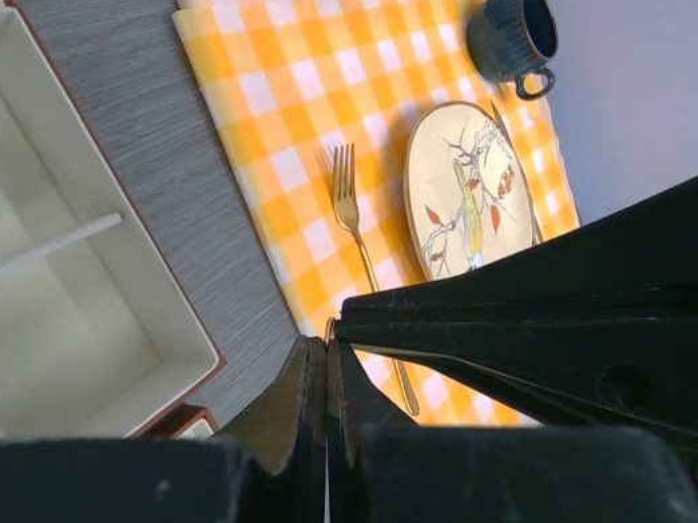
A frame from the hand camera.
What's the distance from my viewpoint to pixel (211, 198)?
12.4 in
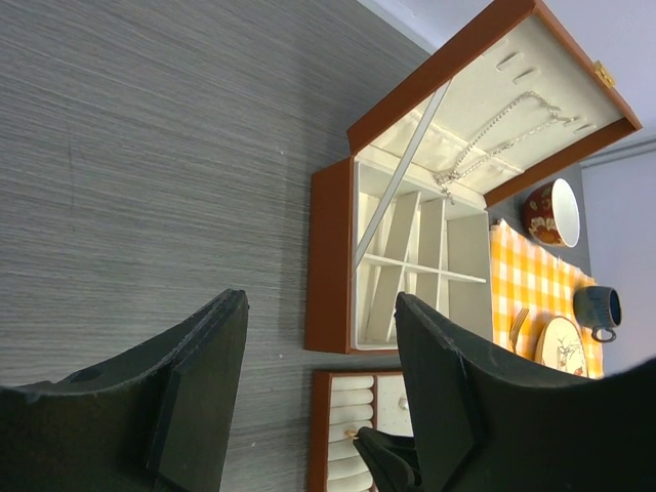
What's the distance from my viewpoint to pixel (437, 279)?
16.9 in
